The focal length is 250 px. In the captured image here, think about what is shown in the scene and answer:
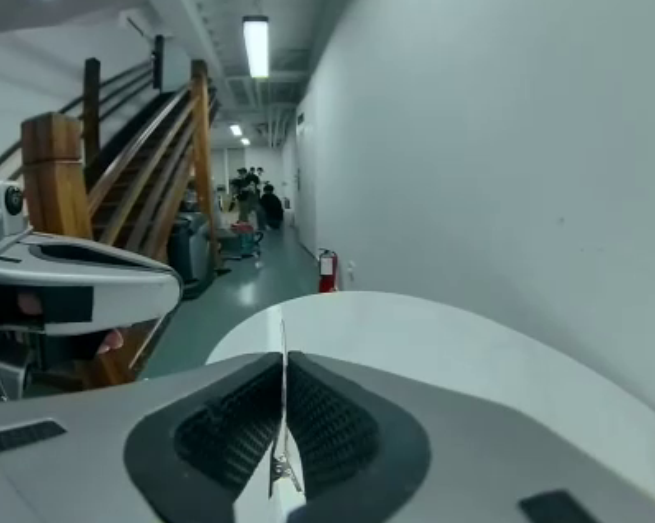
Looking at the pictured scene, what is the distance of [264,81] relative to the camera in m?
2.983

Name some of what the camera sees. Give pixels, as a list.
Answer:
- thin clip [282, 467]

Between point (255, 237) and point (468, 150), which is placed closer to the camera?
point (468, 150)

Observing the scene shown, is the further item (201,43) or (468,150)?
(201,43)

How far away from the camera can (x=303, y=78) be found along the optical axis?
289.9cm

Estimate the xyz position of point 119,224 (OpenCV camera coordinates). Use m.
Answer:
(-0.989, -0.159, 0.935)

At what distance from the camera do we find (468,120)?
1.929ft

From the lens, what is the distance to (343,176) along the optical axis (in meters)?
1.766

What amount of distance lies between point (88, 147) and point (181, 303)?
2321 millimetres

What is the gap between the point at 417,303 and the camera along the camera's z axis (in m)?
0.593

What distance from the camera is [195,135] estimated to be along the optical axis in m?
2.263

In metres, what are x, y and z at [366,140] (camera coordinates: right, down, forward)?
(0.231, -0.668, 1.301)

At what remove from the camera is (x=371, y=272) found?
4.677ft

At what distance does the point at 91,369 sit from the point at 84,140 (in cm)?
295.6

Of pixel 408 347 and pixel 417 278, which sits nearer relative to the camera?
pixel 408 347

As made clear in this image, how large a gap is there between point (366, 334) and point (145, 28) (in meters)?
5.344

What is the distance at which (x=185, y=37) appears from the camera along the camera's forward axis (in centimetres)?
154.7

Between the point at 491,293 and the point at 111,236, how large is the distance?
143.9 cm
